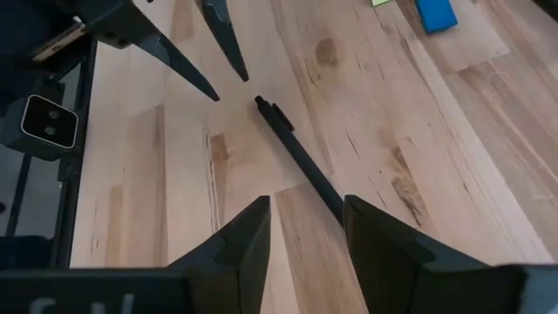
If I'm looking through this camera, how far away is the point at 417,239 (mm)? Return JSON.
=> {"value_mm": 69}
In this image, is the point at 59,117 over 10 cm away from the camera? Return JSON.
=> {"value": true}
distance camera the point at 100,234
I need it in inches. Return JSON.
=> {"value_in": 9.1}
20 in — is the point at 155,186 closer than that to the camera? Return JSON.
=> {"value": true}
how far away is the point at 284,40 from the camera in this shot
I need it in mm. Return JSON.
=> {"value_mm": 248}
